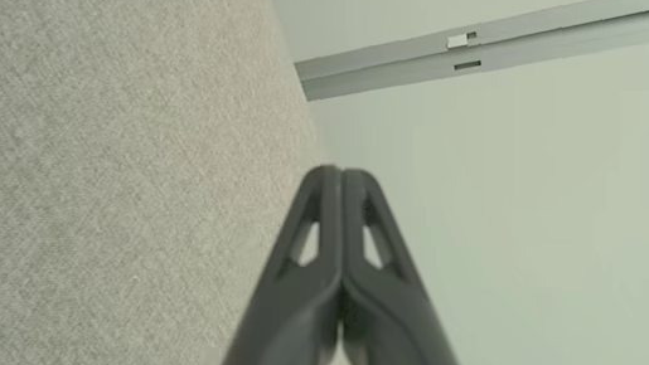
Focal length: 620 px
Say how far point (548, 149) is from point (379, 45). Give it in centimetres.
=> Around 26.5 cm.
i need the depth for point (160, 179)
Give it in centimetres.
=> Around 23.6 cm.
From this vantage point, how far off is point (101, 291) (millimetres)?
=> Around 198 mm.
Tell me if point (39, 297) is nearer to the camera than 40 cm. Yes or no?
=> Yes.
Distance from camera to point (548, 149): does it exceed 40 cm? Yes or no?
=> Yes.
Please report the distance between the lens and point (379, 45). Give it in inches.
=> Around 29.5 in.
